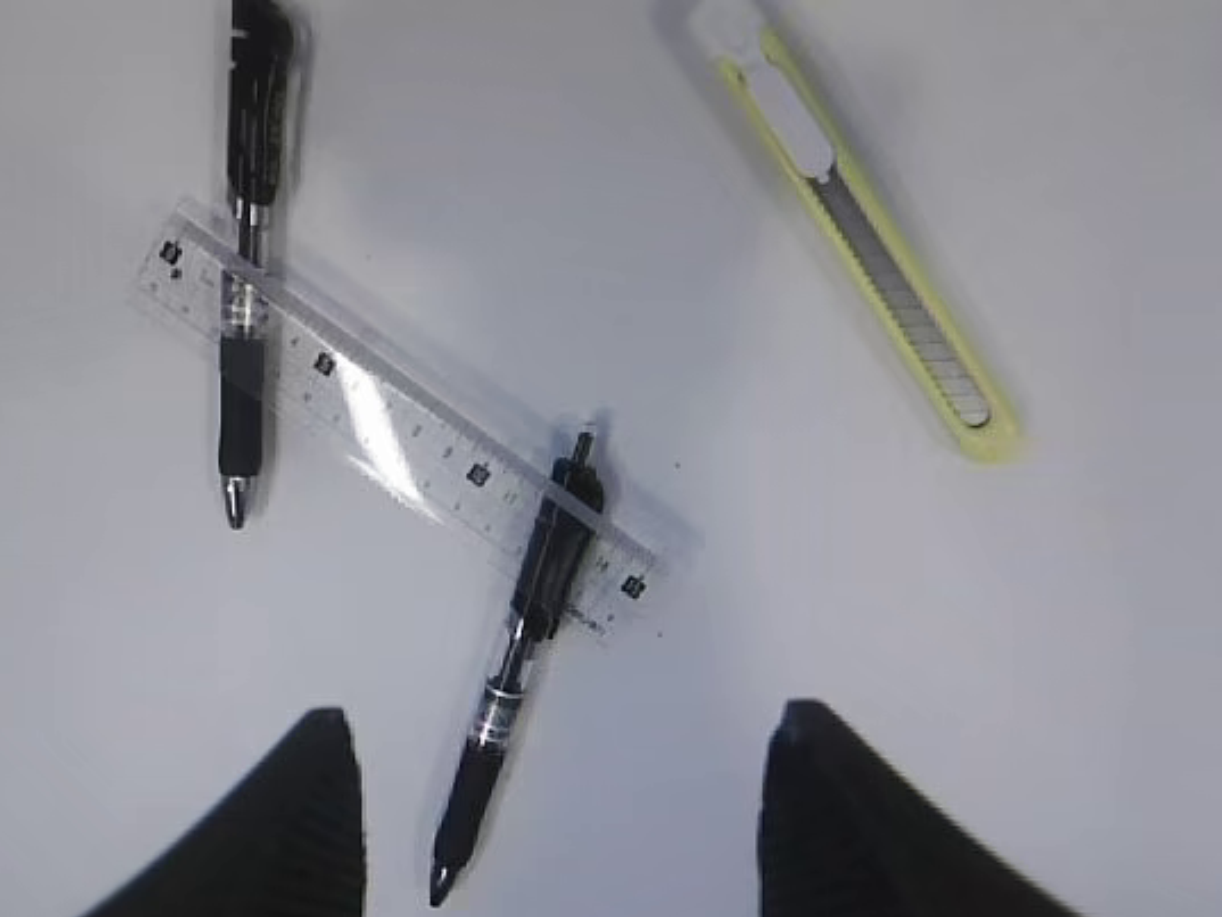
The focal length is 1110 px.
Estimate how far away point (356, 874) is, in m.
0.114
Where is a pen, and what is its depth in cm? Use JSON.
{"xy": [556, 540], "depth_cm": 29.0}
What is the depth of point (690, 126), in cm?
27.3
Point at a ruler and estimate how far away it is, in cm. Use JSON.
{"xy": [340, 381], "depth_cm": 29.4}
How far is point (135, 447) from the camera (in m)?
0.322
